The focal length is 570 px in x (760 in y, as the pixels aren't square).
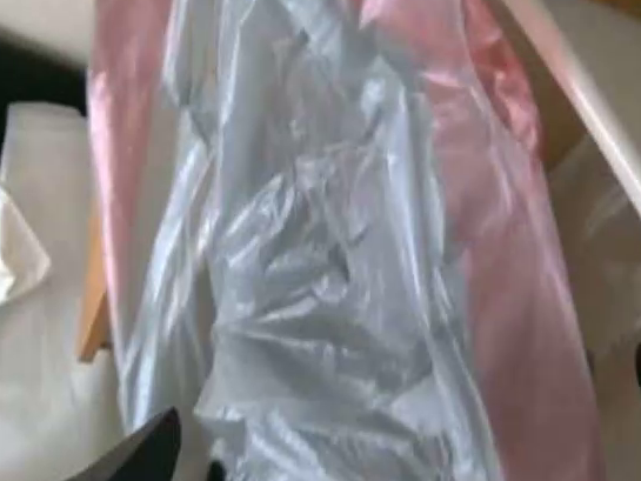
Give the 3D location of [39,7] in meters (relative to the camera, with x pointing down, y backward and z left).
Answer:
(-0.200, -0.706, 0.322)

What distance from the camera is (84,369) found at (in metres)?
0.604

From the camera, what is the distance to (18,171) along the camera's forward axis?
0.678 meters

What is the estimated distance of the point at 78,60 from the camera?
76.6cm

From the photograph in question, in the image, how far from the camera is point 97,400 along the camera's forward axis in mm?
593

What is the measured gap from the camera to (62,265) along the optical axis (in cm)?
63.9

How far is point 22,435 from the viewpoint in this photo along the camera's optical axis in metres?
0.567

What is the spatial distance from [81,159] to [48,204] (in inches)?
2.64

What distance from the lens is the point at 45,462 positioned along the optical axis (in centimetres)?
55.9

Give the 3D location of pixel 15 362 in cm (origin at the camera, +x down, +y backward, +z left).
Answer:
(9.4, -59.5, 30.4)

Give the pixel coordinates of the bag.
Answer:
[335,349]

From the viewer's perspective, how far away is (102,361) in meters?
0.612
